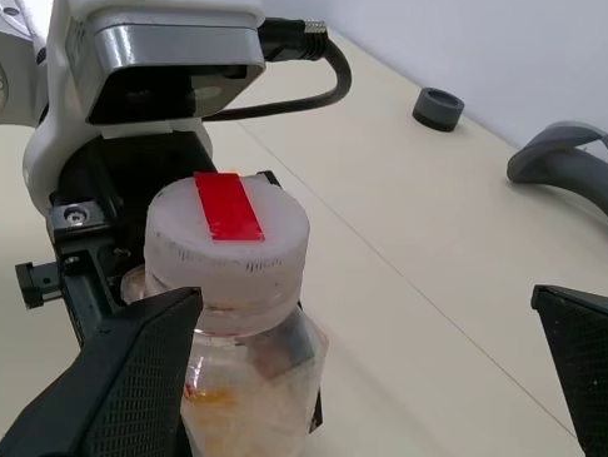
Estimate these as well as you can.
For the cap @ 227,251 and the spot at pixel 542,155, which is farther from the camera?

the spot at pixel 542,155

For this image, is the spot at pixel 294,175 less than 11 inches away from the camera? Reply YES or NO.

NO

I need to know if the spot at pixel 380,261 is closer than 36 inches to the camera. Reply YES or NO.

YES

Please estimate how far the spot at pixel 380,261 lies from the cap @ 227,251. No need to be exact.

12 inches

